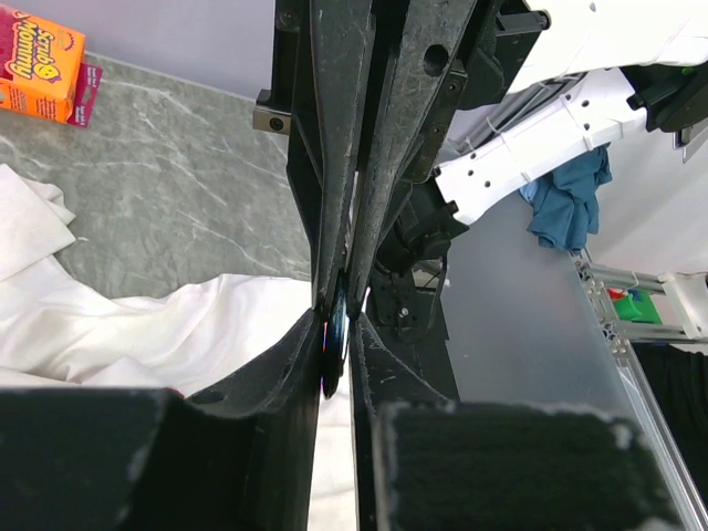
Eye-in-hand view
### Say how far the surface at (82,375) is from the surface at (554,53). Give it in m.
0.428 meters

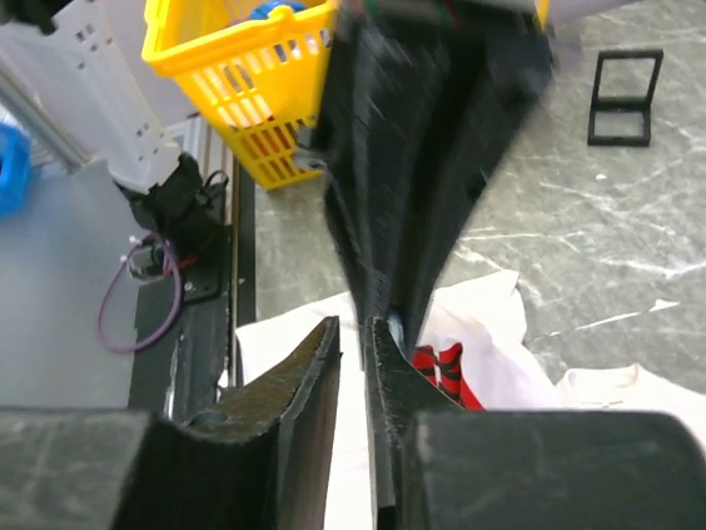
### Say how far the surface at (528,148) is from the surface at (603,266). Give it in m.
0.197 meters

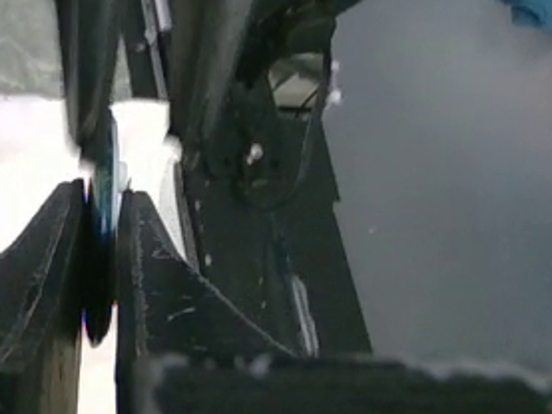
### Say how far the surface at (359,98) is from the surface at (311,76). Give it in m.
0.119 meters

